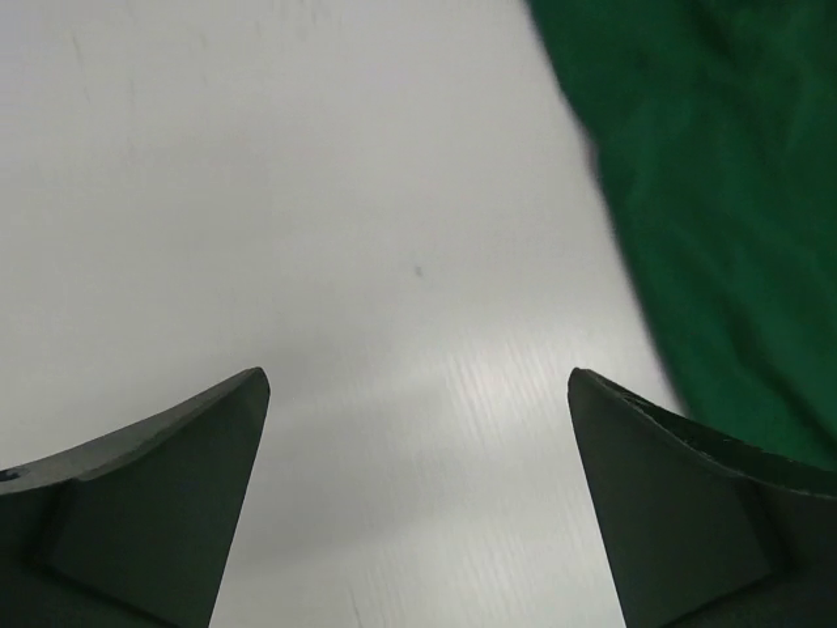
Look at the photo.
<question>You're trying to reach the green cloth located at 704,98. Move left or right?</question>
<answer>right</answer>
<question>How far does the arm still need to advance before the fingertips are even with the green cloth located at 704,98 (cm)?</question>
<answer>24.3</answer>
